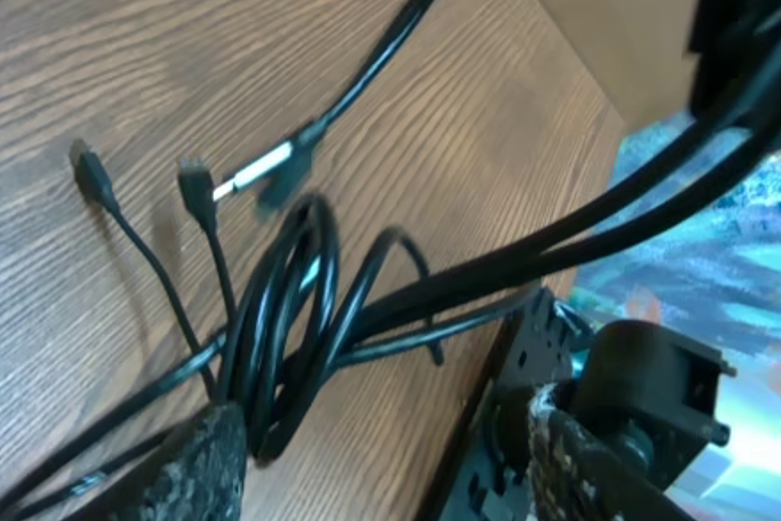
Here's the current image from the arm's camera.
What distance is the black plug at x=95, y=182 from the robot's fingertips (inches)? Roughly is fine.
=> about 11in
